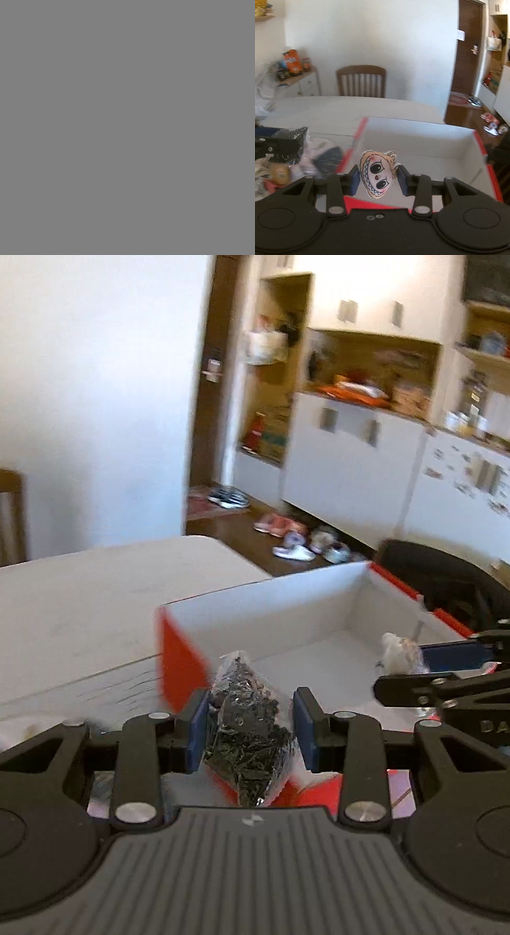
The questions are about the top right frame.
**Question:** How much distance separates the camera from the wooden chair located at (361, 81) (meters)?
**Answer:** About 1.303 meters

**Question:** What's the distance from my viewpoint to the small flat cartoon-face doll located at (377, 174) (meters)?
**Answer:** About 0.128 meters

**Question:** camera to the box located at (422, 141) distance pls
In meters, please.
**Answer:** About 0.362 meters

**Question:** Camera-to-point (461, 158) range (meters)?
**Answer:** About 0.365 meters

**Question:** Which is the far one, point (399, 130) or the bag located at (295, 137)?
**Answer:** Point (399, 130)

**Question:** Give the depth of point (466, 218) relative to the camera. In meters, please.
**Answer:** About 0.043 meters

**Question:** I need to know if point (502, 162) is closer than 0.95 meters to the camera. Reply YES or NO.
**Answer:** YES

